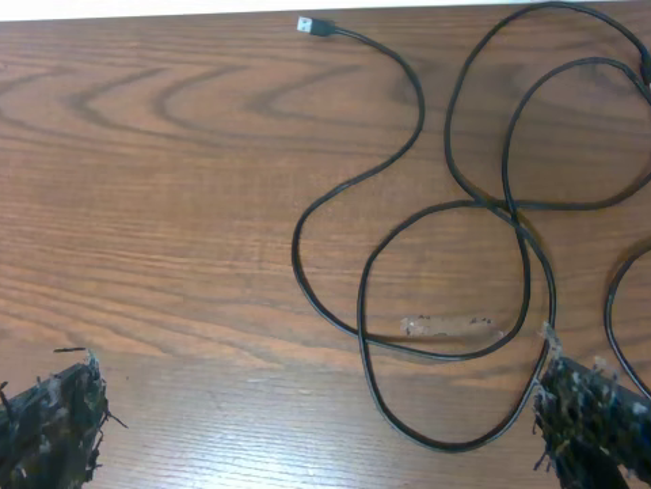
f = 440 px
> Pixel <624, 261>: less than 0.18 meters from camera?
no
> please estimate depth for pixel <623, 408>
About 7.2 centimeters.
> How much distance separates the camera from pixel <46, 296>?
Maybe 41.5 centimeters.
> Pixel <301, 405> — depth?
The camera is 37.1 centimeters from pixel <301, 405>.
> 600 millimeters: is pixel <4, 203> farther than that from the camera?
no
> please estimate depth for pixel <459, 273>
I'd say 37.7 centimeters.
